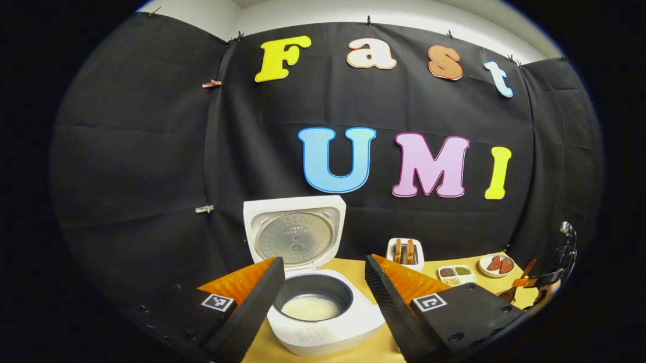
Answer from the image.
If I'm looking through this camera, how far away is the point at (327, 202)? Roughly is fine.
Approx. 42 cm.
How much more remote from the camera is the point at (332, 180) than the point at (320, 260)? Roughly is fine.
Approx. 31 cm.
From the camera, how far is the point at (348, 177)? Roughly is fine.
Approx. 78 cm.
For the point at (269, 213) and the point at (175, 259), whose distance to the camera is larger?
The point at (175, 259).
I'm wondering how far the point at (332, 180) is from the point at (348, 177). Roughly is fine.
Approx. 7 cm.
